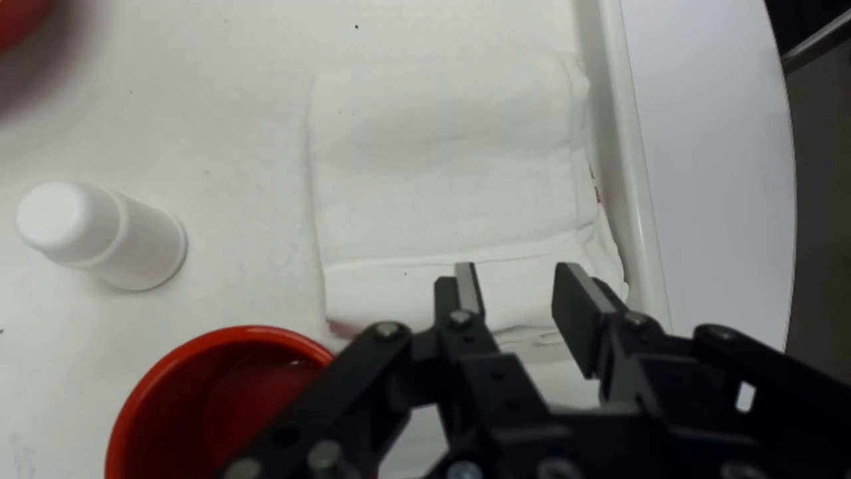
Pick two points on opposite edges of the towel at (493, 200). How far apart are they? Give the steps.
Real span ≈ 15.4 cm
Edge pixels: (315, 218), (595, 191)
Span in pixels = sqrt((595 - 315)^2 + (218 - 191)^2) = 281 px
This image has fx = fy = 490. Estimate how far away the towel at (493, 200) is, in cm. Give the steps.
Distance from the camera = focal length * real span / span in pixels = 490 * 15.4 / 281 = 26.9 cm
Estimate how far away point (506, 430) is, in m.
0.08
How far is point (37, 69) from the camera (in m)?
0.27
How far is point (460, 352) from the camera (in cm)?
11.4
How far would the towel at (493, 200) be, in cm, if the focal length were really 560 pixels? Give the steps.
Distance from the camera = focal length * real span / span in pixels = 560 * 15.4 / 281 = 30.7 cm
